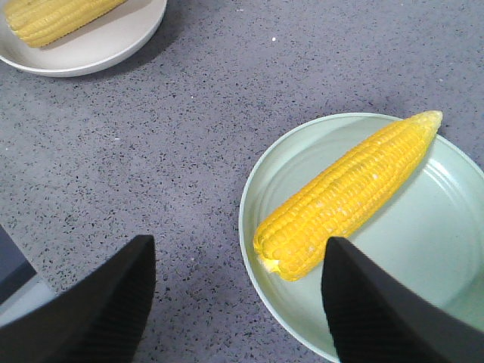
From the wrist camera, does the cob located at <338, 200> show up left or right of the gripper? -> right
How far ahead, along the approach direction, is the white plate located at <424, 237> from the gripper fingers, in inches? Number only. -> 5.8
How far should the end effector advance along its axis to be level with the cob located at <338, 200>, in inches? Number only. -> 5.1
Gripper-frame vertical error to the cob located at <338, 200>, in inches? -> down 1.7
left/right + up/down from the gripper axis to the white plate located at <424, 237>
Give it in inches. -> right 5.6 / down 3.2
